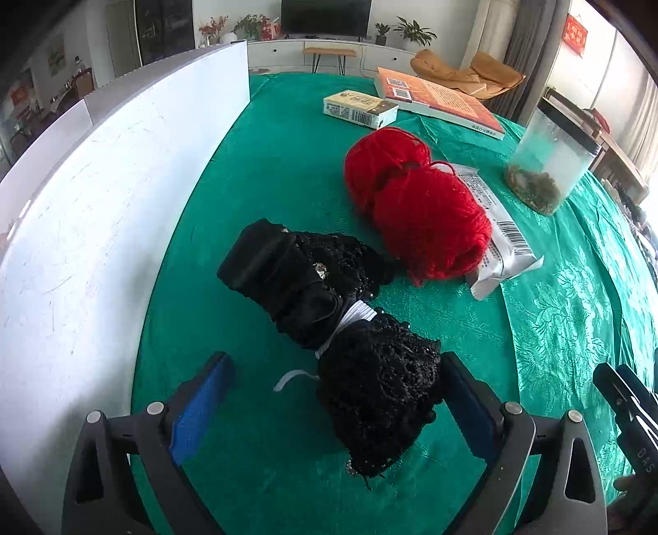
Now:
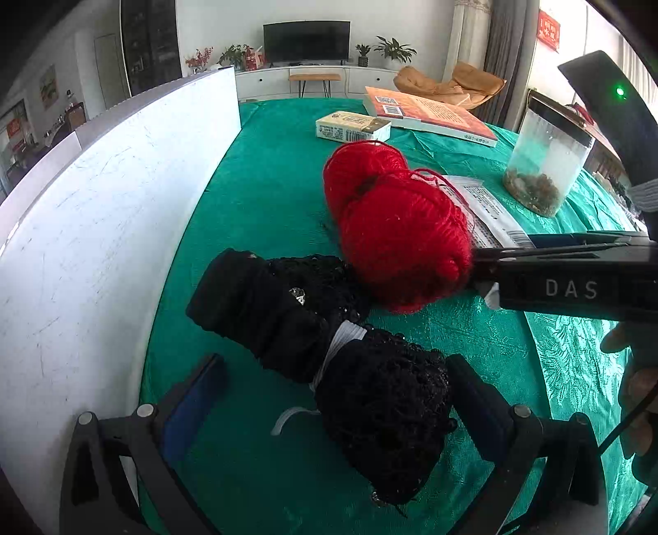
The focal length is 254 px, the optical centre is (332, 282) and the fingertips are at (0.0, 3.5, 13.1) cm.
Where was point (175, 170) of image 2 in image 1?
[183, 143]
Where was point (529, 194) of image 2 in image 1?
[529, 190]
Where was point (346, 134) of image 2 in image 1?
[352, 113]
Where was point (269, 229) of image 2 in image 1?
[270, 201]
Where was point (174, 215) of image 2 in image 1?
[179, 182]
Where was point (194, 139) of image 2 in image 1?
[203, 111]
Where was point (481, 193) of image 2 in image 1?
[475, 182]
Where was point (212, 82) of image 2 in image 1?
[224, 57]
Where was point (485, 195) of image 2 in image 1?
[479, 184]
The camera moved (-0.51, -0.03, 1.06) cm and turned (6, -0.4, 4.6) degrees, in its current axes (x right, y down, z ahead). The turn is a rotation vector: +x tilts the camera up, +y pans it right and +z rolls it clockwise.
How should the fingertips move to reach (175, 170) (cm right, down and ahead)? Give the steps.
Match in image 1: (183, 143)
Lens distortion: too large to triangulate
Depth by eye ≈ 13.6 cm
Right of the camera ≈ -10.7 cm
Down from the camera ≈ -7.6 cm
From the fingertips = (right, down, depth) - fingertips = (-10.7, -7.6, 13.6) - (0.0, 3.5, 13.1) = (-10.7, -11.1, 0.5) cm
Between the fingers? no
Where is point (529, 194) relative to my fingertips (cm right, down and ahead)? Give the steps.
Match in image 1: (529, 190)
Lens distortion: too large to triangulate
Depth by eye ≈ 19.5 cm
Right of the camera ≈ 20.7 cm
Down from the camera ≈ -9.3 cm
From the fingertips = (right, down, depth) - fingertips = (20.7, -9.3, 19.5) - (0.0, 3.5, 13.1) = (20.7, -12.8, 6.4) cm
Between the fingers? no
